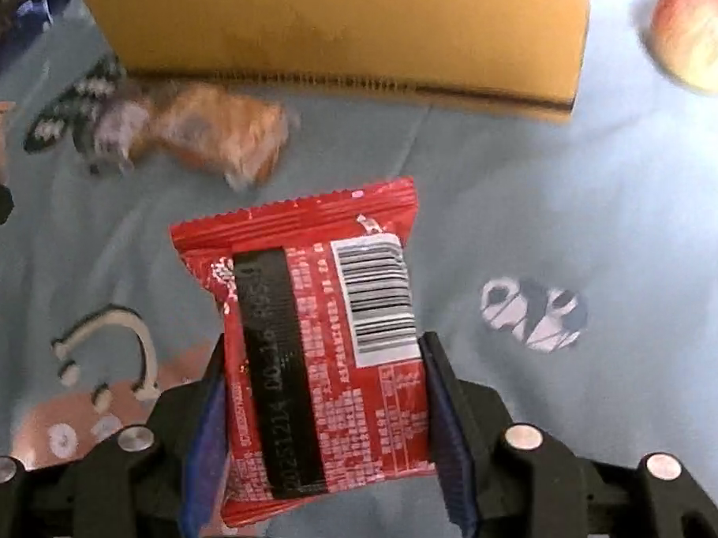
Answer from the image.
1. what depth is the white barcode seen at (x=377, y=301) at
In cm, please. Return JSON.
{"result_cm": 10.6}
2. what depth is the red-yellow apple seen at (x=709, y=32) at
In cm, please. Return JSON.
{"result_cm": 19.9}
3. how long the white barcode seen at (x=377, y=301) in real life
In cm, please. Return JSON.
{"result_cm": 2.9}
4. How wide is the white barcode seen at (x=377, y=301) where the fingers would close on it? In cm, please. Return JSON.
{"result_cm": 1.5}
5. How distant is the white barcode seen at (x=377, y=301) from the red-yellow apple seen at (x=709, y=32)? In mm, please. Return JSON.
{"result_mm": 259}
